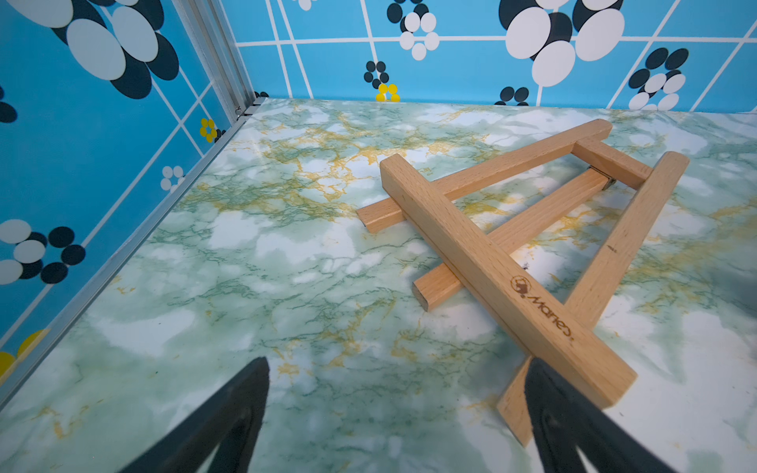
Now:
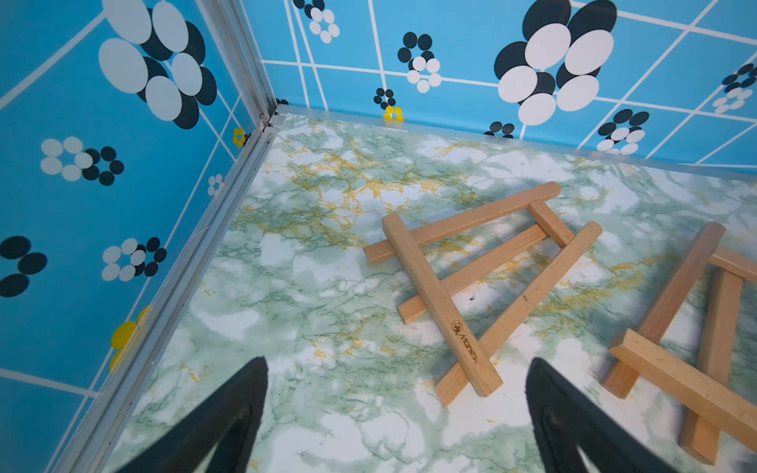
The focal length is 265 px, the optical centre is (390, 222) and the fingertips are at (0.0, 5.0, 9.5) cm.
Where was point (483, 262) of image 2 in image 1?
[531, 215]
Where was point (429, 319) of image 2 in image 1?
[465, 300]
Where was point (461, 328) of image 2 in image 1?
[529, 286]
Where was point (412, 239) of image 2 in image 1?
[427, 183]
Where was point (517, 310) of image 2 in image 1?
[606, 266]
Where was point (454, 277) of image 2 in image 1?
[493, 235]
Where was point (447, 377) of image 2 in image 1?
[515, 386]
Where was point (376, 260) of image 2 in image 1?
[376, 225]
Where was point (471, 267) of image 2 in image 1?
[515, 223]
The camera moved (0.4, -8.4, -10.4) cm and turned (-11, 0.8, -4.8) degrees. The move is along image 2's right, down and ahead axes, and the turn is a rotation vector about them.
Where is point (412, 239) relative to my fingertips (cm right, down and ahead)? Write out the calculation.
Same point in image 1: (427, 183)
Lens distortion: small
Without the rotation = (427, 183) rotated by (11, -0.8, 4.8) degrees = (430, 132)
Disparity in y = 132 - 239 = -107 px
Pixels from centre = 132 - 222 = -90 px
Depth = (focal length · move down - pixels from centre · move ahead) / disparity = (265 · (-8.4) - (-90) · (-10.4)) / (-107) = (-2226 - 936) / (-107) = -3162 / (-107) = 29.6 cm
Right of the camera ≈ 2.4 cm
Down from the camera ≈ 1.7 cm
Offset = (right, down, depth) - fingertips = (2.4, 1.7, 29.6) - (0.0, 5.0, 9.5) = (2.4, -3.3, 20.1) cm
Would the fingertips close on that exact spot? no
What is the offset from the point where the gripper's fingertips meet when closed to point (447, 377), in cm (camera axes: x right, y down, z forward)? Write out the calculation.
Same point in image 1: (515, 386)
Lens distortion: small, but non-square pixels can throw off triangulation
Depth by eye ≈ 25.7 cm
Right of the camera ≈ 5.5 cm
Down from the camera ≈ 14.1 cm
Offset = (right, down, depth) - fingertips = (5.5, 14.1, 25.7) - (0.0, 5.0, 9.5) = (5.5, 9.1, 16.2) cm
Would the fingertips close on that exact spot? no
